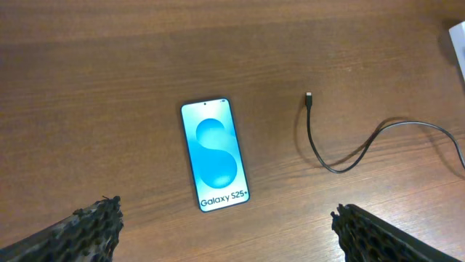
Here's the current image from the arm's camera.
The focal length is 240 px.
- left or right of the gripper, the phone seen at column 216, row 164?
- To reach the phone seen at column 216, row 164, the hand has to go left.
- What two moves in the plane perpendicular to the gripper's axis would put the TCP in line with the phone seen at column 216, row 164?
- The alignment correction needed for the phone seen at column 216, row 164 in gripper coordinates is 2.3 cm left and 12.3 cm down.
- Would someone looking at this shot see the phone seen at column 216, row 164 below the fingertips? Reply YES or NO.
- NO.
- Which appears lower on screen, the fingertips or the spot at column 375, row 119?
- In the shot, the fingertips appear lower than the spot at column 375, row 119.
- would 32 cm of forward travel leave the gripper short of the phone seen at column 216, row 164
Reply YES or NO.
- NO
